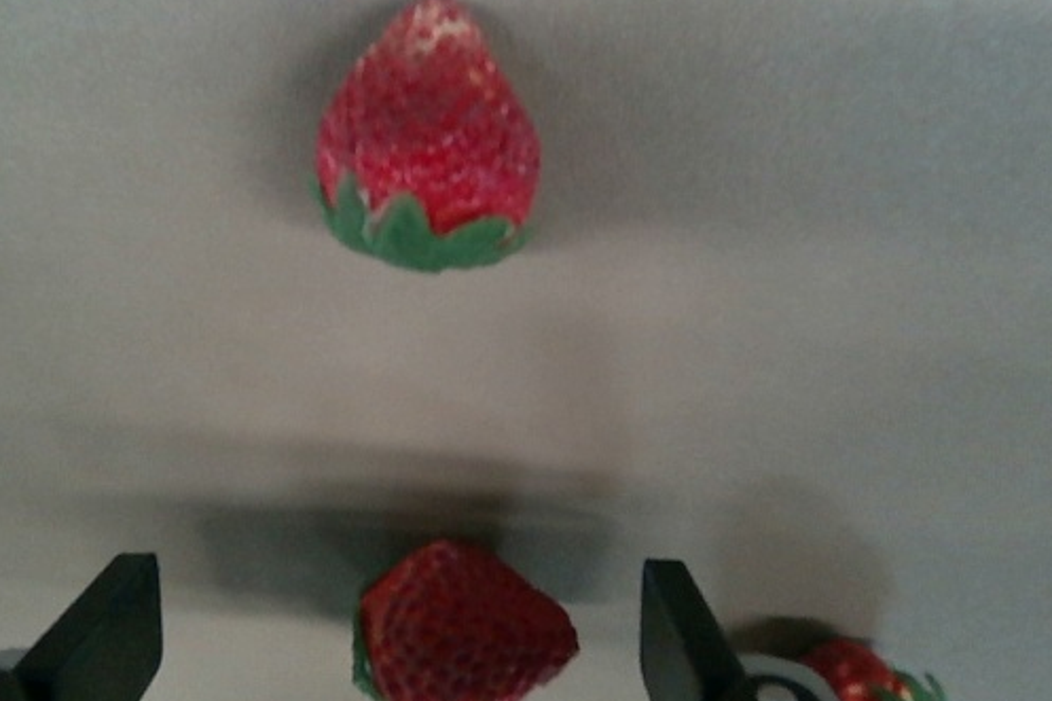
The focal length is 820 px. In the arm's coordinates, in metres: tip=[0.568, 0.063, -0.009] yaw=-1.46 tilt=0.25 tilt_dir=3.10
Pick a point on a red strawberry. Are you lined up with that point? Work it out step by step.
Red strawberry: pixel (460, 636)
Spot straight below the gripper: (408, 576)
Gap right in the image ≈ 0.011 m
Gap up in the image ≈ 0.009 m, ignoring height (the point only appears below the landing spot because of the viewpoint)
Image right, in the arm's axes = (cos(yaw), sin(yaw)) = (cos(-1.46), sin(-1.46)) = (0.111, -0.994)
Image up, in the arm's axes = (-sin(yaw), cos(yaw)) = (0.994, 0.111)
Move = gap right · image right + gap up · image up = 0.011 · (0.111, -0.994) + 0.009 · (0.994, 0.111) = (0.010, -0.010) m
Goal = tip + move = (0.568, 0.063) + (0.010, -0.010) = (0.578, 0.053) m
Distance to move = √(0.010² + (-0.010)²) = 0.014 m
Lined up (within 0.02 m)? 0.014 < 0.02, so yes
